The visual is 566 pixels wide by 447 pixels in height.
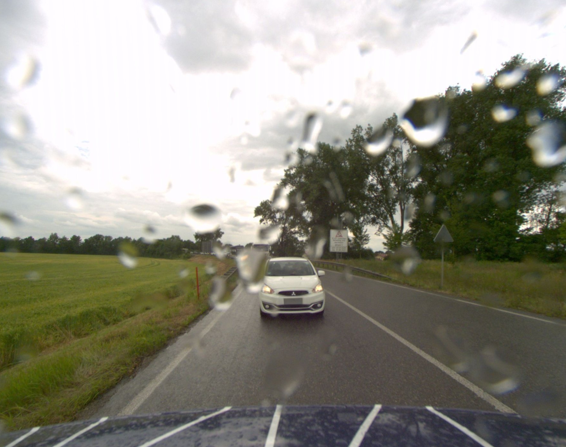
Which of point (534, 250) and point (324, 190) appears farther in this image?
point (324, 190)

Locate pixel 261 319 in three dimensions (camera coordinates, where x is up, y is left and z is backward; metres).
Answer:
(-2.35, 0.54, -6.88)

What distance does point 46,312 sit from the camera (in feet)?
35.7

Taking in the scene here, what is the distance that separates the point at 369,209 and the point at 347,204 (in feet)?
27.2

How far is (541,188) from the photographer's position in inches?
1768

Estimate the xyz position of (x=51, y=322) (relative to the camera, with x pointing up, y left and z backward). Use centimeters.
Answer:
(-312, 725, -875)

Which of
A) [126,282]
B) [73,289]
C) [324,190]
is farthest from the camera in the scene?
[324,190]

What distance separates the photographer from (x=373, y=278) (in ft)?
58.8

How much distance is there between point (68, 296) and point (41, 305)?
3.29m

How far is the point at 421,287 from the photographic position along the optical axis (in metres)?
13.0

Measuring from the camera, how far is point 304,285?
743cm

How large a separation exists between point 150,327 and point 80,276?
29.4 metres

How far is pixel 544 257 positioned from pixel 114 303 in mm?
44325

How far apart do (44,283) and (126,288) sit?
26.2 feet

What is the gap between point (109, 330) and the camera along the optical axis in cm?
933

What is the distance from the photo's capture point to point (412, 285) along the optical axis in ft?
45.3

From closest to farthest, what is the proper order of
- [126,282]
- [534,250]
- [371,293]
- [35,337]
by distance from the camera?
[35,337], [371,293], [126,282], [534,250]

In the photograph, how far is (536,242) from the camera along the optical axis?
37.3 meters

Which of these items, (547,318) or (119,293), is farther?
(119,293)

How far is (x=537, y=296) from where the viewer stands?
10.5 metres

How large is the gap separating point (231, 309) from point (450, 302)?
23.2 feet

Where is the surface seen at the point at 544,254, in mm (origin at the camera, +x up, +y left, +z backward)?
(-3717, -30744, -34468)
